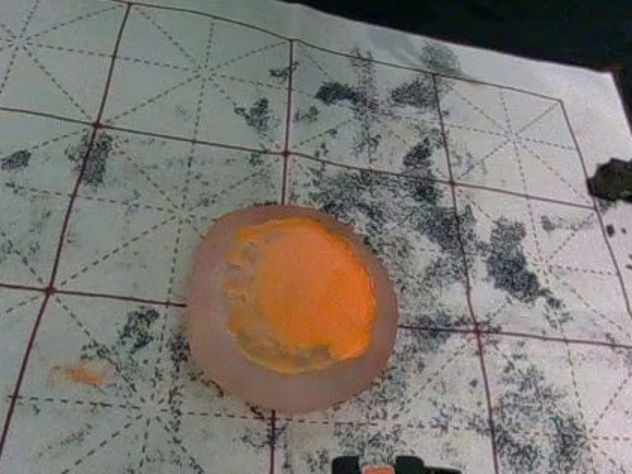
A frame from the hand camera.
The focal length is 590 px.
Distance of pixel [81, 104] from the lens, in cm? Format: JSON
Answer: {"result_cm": 32.2}
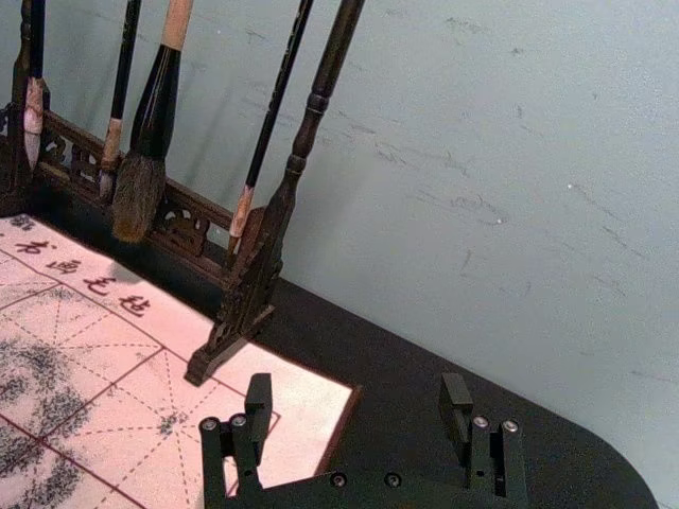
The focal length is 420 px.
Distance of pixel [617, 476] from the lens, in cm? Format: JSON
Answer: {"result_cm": 36.1}
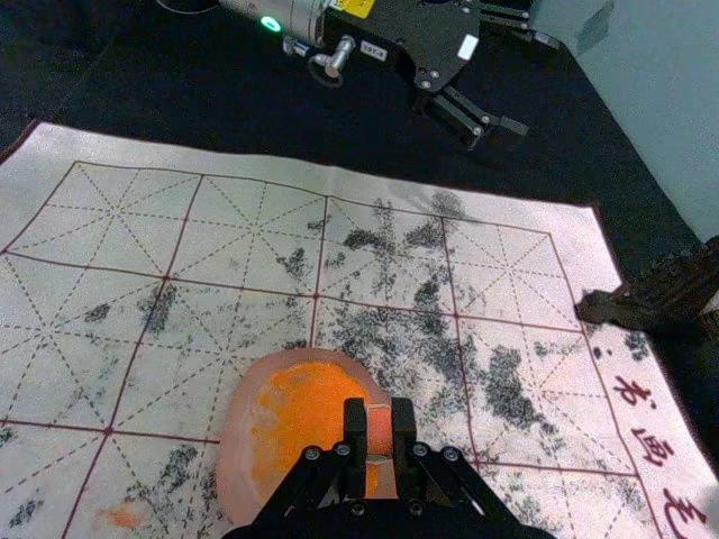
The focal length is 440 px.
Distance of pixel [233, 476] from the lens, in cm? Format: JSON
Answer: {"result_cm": 21.2}
